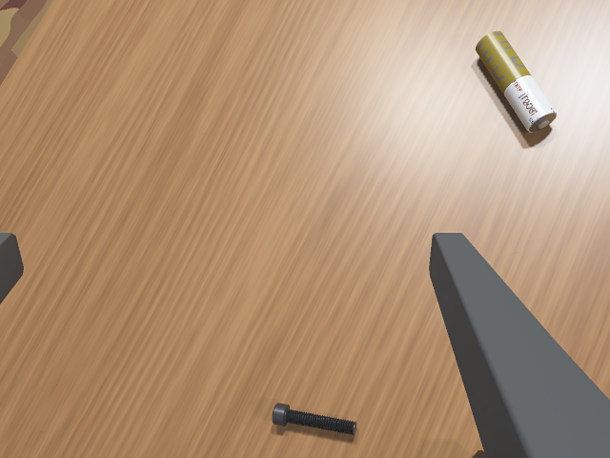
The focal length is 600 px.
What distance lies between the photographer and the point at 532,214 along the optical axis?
0.268 m

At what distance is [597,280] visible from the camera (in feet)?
0.830

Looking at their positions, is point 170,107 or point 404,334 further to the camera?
point 170,107

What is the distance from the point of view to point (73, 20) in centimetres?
37.5

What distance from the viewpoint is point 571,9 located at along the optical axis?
0.960 ft

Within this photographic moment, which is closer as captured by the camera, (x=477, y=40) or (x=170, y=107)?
(x=477, y=40)

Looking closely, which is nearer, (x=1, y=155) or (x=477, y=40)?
(x=477, y=40)

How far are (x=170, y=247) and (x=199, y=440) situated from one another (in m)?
0.095

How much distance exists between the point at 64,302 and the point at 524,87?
0.250 metres

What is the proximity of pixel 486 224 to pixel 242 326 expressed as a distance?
0.122 metres

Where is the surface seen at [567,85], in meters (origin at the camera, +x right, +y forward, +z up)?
(0.122, 0.282, 0.067)

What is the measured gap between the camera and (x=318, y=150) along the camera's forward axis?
0.999 feet

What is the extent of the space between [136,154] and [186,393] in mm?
133

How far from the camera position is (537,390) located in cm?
9.5

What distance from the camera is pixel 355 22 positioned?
0.322 metres

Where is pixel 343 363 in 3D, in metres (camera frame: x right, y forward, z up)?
(0.017, 0.269, -0.060)

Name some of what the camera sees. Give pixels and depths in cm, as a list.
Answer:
- bolt [311,420]: 25.9 cm
- battery [516,82]: 27.4 cm

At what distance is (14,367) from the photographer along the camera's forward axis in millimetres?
311
